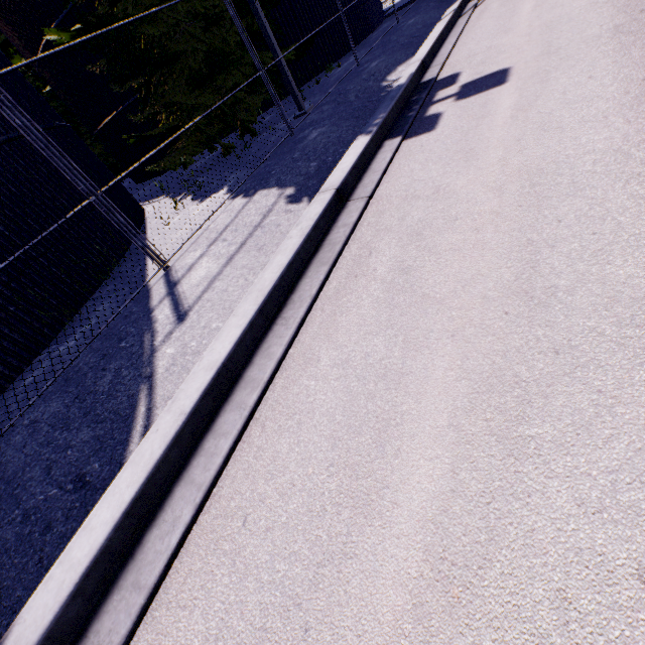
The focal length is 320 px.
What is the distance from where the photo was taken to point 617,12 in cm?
464

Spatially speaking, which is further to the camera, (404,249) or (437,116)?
(437,116)

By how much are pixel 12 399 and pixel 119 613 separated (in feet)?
15.7

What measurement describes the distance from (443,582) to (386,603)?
0.29m

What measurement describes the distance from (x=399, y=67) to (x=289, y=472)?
11.1 metres

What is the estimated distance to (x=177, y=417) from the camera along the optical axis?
103 inches

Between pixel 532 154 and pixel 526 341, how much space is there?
2394 millimetres

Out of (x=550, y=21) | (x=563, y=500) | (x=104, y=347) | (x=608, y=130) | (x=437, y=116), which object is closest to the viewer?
(x=563, y=500)

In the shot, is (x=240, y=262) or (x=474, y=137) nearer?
(x=474, y=137)

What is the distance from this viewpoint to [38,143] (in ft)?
14.4

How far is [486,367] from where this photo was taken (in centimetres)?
202

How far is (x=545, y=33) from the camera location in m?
5.39

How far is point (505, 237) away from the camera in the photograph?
2.70m

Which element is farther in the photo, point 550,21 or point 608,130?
point 550,21

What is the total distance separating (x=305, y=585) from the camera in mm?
1687

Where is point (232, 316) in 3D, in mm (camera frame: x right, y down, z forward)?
(-922, -57, 3295)

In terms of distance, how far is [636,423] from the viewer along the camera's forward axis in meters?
1.51

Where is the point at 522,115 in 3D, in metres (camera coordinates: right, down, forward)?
(2.43, -2.52, 3.92)

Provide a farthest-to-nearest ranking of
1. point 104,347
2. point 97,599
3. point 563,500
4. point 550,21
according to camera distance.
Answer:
1. point 550,21
2. point 104,347
3. point 97,599
4. point 563,500

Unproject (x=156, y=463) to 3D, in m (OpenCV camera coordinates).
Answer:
(-1.24, 1.05, 2.41)

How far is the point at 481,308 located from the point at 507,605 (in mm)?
1660

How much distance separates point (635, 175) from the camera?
2496mm

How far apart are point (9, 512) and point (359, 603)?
146 inches
